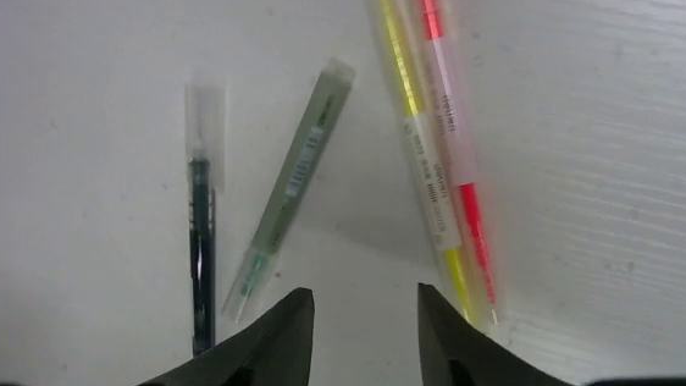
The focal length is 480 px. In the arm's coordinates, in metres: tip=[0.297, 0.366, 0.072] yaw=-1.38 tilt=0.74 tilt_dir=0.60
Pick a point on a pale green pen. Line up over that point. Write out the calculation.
Pale green pen: at (335, 83)
Where the gripper would land: (405, 263)
Offset right in the picture ≈ -0.024 m
Offset up in the picture ≈ 0.068 m
Picture right, in the arm's axes = (cos(yaw), sin(yaw)) = (cos(-1.38), sin(-1.38)) = (0.190, -0.982)
Picture up, in the arm's axes = (-sin(yaw), cos(yaw)) = (0.982, 0.190)
Move = offset right * picture right + offset up * picture up = -0.024 * (0.190, -0.982) + 0.068 * (0.982, 0.190) = (0.062, 0.036) m
New position = tip + move = (0.297, 0.366) + (0.062, 0.036) = (0.359, 0.402) m
Distance to move = sqrt(0.062^2 + 0.036^2) = 0.072 m
Lined up before the move (within 0.02 m)? 0.072 >= 0.02, so no
